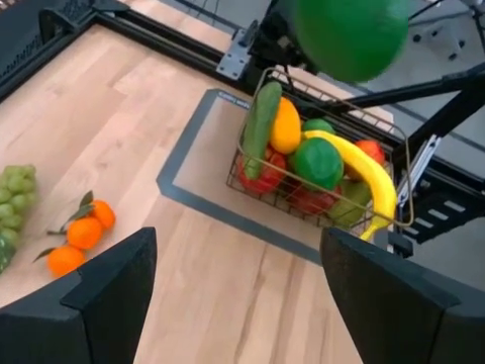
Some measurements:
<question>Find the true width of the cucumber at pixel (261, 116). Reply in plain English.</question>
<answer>The width across the cucumber at pixel (261, 116) works out to 1.5 in.</answer>
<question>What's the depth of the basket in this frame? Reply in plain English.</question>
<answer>From where the picture was taken, the basket is about 20.1 in away.</answer>
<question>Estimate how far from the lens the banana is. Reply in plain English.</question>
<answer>The scene depth at the banana is 19.0 in.</answer>
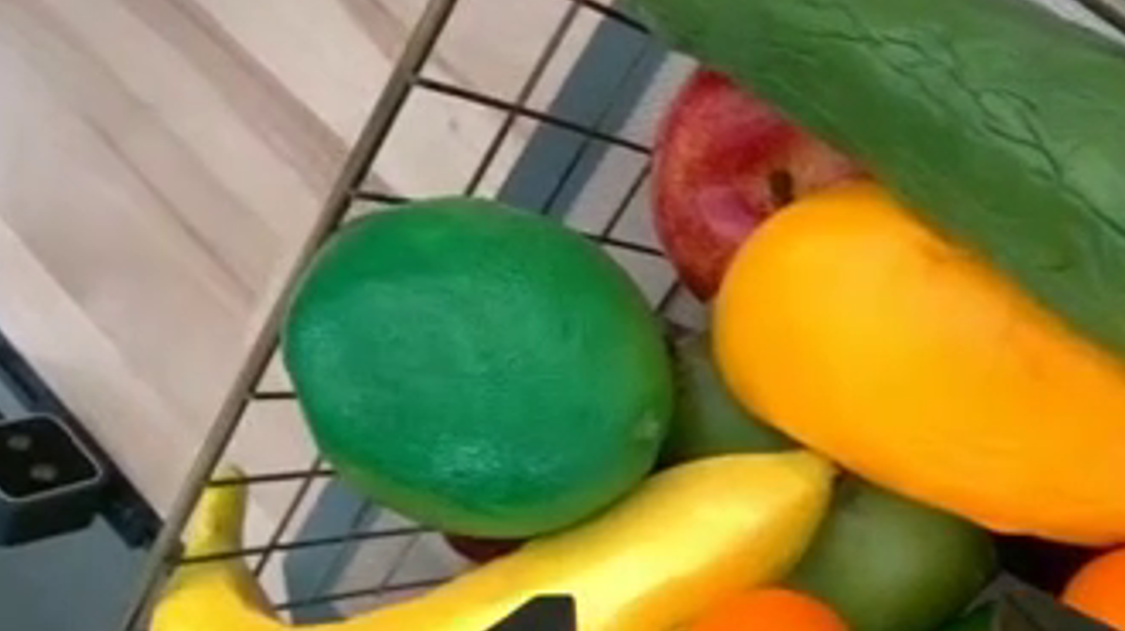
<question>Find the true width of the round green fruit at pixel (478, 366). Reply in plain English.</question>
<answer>The width across the round green fruit at pixel (478, 366) works out to 3.1 in.</answer>
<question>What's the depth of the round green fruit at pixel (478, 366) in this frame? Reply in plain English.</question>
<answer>From where the picture was taken, the round green fruit at pixel (478, 366) is about 8.2 in away.</answer>
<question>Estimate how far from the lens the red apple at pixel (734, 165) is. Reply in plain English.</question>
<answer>The scene depth at the red apple at pixel (734, 165) is 9.8 in.</answer>
